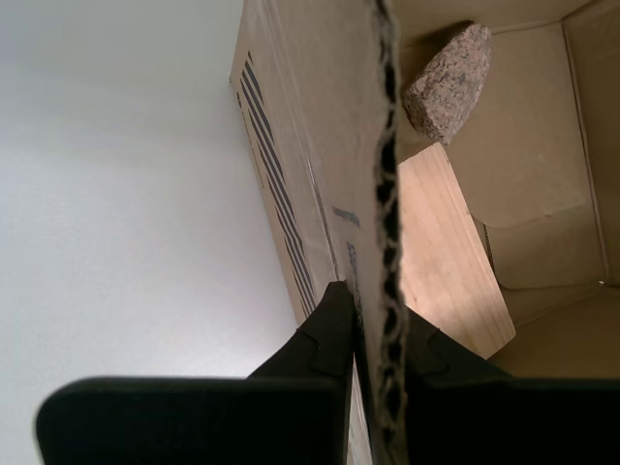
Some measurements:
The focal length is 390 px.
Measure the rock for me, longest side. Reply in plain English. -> Roughly 6.6 cm.
